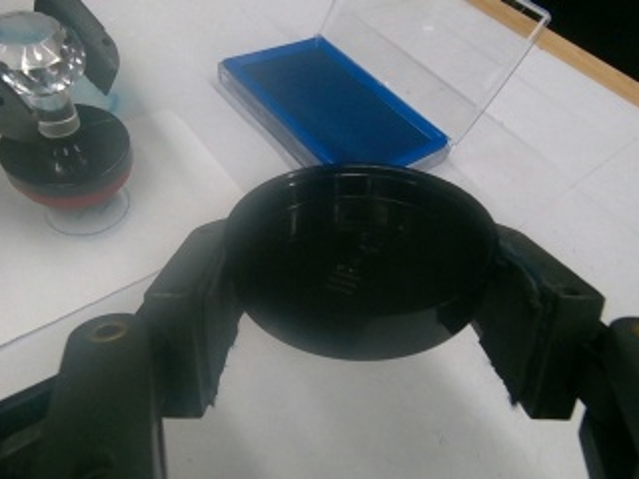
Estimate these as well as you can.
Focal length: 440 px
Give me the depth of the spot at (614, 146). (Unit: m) 0.328
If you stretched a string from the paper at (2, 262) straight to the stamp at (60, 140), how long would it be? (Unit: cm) 6.3
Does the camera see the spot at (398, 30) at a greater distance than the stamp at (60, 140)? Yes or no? Yes.
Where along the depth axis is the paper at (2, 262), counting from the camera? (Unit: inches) 7.4
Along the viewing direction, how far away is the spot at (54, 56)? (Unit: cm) 15.9
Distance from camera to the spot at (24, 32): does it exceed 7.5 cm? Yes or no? Yes.
